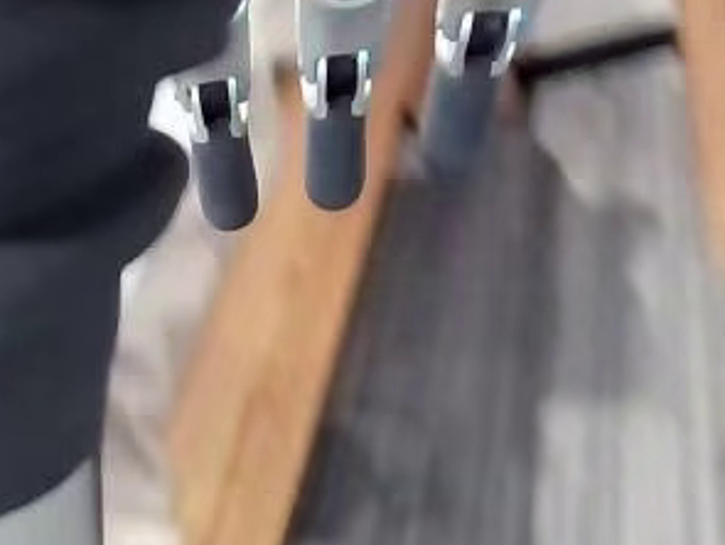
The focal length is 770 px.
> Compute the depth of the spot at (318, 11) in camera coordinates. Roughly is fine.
Its depth is about 7 inches.
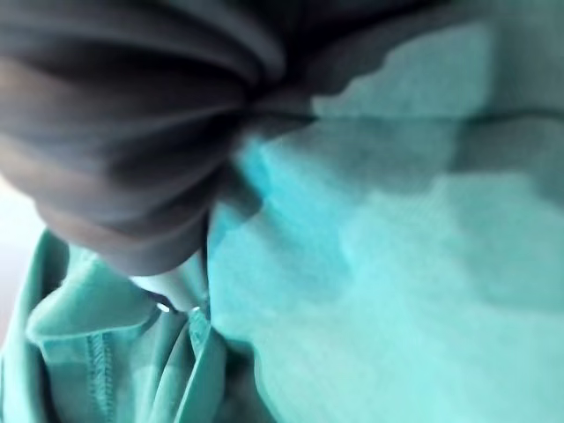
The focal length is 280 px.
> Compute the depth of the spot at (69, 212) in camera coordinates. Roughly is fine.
Its depth is about 3 inches.
